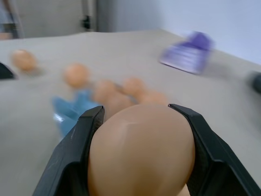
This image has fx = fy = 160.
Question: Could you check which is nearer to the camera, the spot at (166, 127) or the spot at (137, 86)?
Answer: spot at (166, 127)

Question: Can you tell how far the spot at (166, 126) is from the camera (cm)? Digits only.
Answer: 6.4

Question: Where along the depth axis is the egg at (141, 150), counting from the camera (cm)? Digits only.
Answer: 5.7

